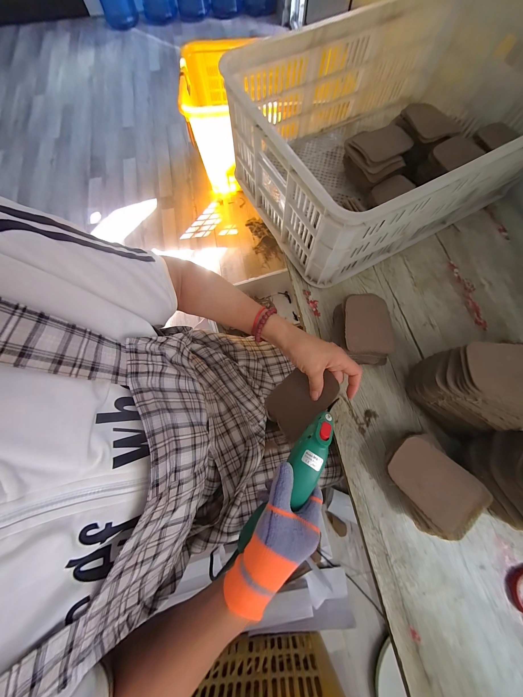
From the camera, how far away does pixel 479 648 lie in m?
0.335

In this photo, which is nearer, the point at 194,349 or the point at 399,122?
the point at 194,349

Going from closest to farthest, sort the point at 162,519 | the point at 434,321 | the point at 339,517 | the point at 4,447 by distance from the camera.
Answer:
the point at 4,447, the point at 162,519, the point at 434,321, the point at 339,517

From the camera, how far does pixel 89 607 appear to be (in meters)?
0.165

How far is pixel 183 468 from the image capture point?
224mm

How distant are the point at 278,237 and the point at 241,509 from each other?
1.942 feet

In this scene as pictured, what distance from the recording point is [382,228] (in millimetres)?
397

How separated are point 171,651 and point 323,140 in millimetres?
1032

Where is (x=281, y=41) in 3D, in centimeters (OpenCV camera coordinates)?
(3.8, -59.3, 43.4)

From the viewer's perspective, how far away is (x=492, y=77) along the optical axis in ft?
1.876

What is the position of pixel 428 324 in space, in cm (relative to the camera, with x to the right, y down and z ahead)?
(35.9, -5.1, 48.1)

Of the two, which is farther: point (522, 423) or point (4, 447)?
point (522, 423)

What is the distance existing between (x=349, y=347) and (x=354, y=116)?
734mm

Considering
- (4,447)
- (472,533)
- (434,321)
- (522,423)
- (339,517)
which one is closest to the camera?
(4,447)

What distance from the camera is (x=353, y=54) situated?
1.691ft

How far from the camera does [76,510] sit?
164 mm

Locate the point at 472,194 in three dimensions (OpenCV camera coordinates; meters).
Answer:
(0.438, -0.320, 0.465)

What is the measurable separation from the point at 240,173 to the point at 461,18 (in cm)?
65.0

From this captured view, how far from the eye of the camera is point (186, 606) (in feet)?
0.874

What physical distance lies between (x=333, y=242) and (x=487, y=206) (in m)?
0.552

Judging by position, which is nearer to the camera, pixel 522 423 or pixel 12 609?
pixel 12 609

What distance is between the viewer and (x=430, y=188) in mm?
328
